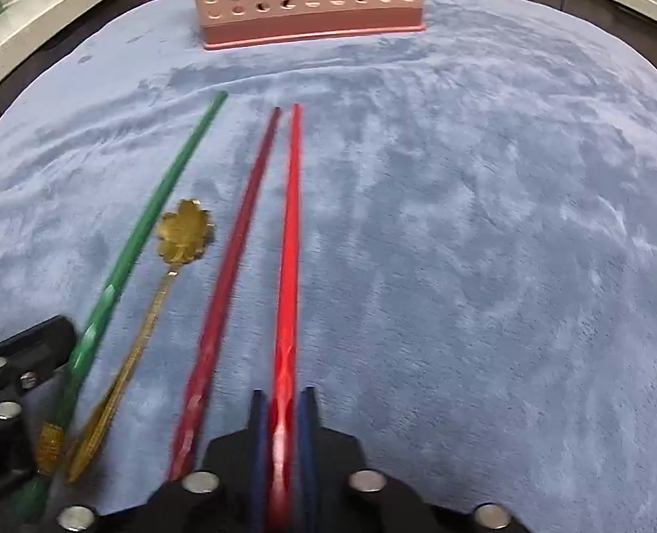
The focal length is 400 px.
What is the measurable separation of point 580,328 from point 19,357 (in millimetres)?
200

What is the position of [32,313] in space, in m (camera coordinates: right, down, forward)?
(-0.129, 0.018, 0.143)

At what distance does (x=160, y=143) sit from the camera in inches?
8.01

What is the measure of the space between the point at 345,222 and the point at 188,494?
12.1 centimetres

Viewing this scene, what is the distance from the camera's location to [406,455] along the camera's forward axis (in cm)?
11.0

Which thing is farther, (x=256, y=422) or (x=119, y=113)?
(x=119, y=113)

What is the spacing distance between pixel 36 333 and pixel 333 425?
0.107 m

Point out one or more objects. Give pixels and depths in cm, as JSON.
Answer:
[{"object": "bright red chopstick", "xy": [292, 231], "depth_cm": 15.7}]

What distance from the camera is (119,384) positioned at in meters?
0.126

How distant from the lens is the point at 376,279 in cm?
14.8

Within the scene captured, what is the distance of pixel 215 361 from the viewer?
0.130 metres

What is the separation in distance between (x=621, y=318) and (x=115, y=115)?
0.302 meters

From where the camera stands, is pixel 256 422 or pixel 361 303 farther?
pixel 361 303

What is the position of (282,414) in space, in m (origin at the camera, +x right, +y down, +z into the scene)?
(-0.013, 0.043, 0.113)

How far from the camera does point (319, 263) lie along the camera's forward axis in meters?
0.153

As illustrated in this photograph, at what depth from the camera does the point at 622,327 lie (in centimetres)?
12.9

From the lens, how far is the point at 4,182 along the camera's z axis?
0.200 meters

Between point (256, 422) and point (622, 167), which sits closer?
point (256, 422)
